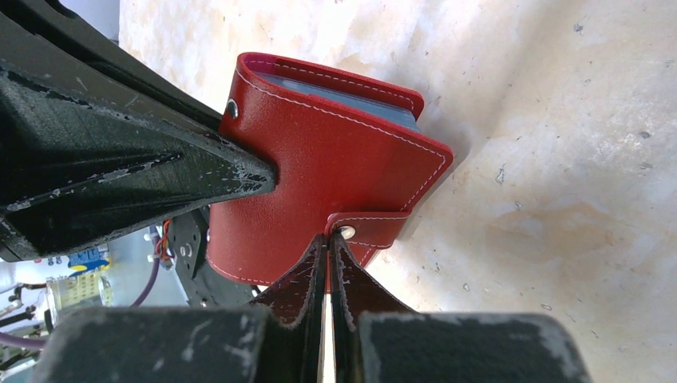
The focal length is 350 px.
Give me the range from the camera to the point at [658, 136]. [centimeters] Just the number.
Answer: 9.1
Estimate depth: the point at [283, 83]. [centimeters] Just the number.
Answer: 11.5
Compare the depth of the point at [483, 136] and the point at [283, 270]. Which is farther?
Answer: point at [283, 270]
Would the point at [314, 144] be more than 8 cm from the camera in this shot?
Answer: Yes.
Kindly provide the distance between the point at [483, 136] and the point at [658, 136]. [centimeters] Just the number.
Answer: 4.8
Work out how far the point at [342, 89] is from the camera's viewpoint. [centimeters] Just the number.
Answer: 12.4
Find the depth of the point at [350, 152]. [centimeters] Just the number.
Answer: 12.2
